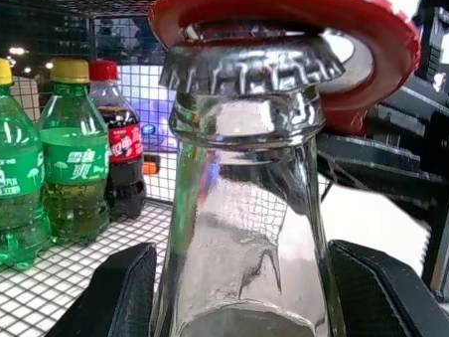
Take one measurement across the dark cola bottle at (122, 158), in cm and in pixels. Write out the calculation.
Physical span: about 16.1 cm
Endpoints: (107, 61), (132, 218)
Span in the image = sqrt((132 - 107)^2 + (218 - 61)^2) = 159 px
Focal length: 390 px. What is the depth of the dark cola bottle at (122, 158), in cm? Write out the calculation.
Distance from the camera = focal length * physical span / span in the image = 390 * 16.1 / 159 = 39.5 cm
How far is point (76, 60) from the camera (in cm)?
31.9
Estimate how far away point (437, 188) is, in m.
0.140
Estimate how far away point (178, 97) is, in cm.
7.8
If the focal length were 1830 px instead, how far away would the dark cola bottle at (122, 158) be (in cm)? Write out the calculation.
Distance from the camera = focal length * physical span / span in the image = 1830 * 16.1 / 159 = 185.3 cm
